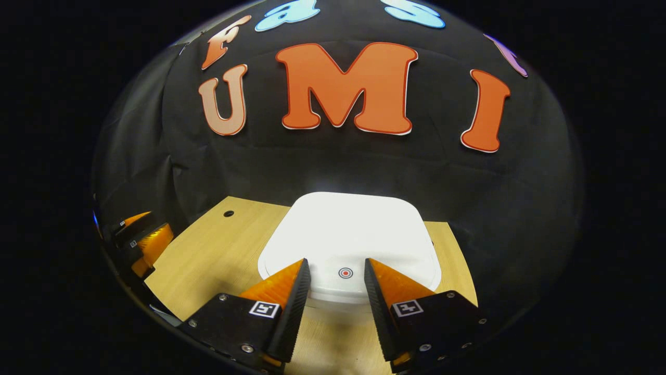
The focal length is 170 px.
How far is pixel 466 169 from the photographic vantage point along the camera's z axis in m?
0.35

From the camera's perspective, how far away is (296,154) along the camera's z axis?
45.8cm

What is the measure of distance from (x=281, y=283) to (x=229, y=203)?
739 mm

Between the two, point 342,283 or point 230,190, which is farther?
point 230,190

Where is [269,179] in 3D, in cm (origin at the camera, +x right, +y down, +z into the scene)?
(-23.3, -4.8, 56.0)

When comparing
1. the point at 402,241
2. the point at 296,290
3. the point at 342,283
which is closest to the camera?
the point at 296,290

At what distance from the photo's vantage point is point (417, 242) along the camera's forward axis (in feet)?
0.55

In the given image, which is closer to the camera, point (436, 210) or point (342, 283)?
point (342, 283)

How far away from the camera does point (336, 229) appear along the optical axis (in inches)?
7.63

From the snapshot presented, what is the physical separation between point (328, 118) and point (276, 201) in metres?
0.42

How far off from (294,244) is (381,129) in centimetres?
33.0

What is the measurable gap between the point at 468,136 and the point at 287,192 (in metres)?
0.60

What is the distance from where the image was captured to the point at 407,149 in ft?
1.22

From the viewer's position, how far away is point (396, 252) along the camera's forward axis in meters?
0.16

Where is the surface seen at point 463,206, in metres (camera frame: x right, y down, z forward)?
(0.432, 0.056, 0.433)

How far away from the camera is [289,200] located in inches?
23.91

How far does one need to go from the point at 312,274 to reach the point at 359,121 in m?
0.35

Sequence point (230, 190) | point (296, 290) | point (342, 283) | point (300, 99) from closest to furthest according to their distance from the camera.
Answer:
point (296, 290), point (342, 283), point (300, 99), point (230, 190)

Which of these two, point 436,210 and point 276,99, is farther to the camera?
point 436,210

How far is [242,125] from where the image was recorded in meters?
0.42

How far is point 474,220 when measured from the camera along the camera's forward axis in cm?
43.8

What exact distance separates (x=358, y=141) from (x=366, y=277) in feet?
1.15

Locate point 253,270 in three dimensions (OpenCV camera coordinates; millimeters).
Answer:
(-232, 254, 387)
